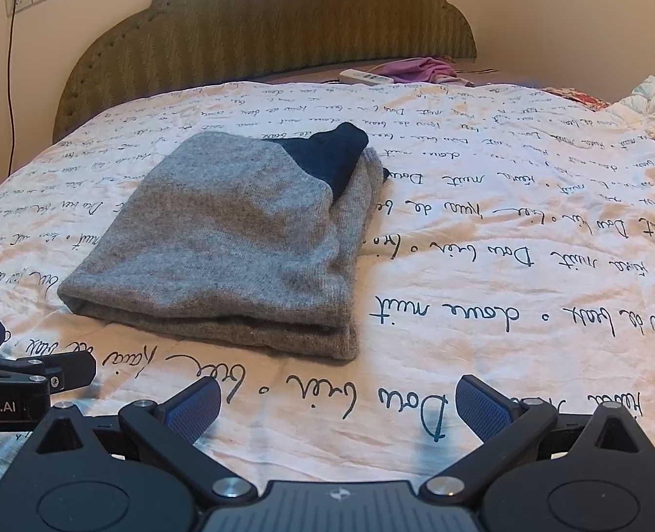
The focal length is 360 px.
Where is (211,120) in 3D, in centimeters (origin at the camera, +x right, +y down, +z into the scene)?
(-20.1, -25.5, 57.5)

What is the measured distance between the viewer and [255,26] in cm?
104.7

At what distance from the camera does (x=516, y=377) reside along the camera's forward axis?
16.6 centimetres

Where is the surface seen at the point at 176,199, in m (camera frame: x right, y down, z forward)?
(-0.118, -0.054, 0.266)

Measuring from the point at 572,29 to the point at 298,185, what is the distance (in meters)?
2.02

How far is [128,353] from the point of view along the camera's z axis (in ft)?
0.62

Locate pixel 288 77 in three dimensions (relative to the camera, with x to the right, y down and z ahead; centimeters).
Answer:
(-14.1, -66.7, 116.0)

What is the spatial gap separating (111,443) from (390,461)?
4.42 inches

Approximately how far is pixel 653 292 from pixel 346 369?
0.26m

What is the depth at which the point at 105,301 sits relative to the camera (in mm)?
198

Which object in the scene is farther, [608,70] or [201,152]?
[608,70]

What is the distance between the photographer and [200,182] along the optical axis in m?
0.27

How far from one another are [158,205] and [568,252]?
0.33 m

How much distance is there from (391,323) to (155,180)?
22.4 centimetres

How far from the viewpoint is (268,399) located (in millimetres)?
166

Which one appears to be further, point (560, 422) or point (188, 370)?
point (188, 370)

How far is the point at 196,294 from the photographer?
0.632ft

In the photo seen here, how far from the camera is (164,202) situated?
264 millimetres

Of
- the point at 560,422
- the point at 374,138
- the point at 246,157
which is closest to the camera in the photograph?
the point at 560,422

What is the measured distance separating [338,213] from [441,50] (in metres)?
1.89

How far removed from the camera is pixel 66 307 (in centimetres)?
22.1

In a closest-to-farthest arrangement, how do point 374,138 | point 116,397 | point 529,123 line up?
1. point 116,397
2. point 374,138
3. point 529,123

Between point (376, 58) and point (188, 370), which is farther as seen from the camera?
point (376, 58)
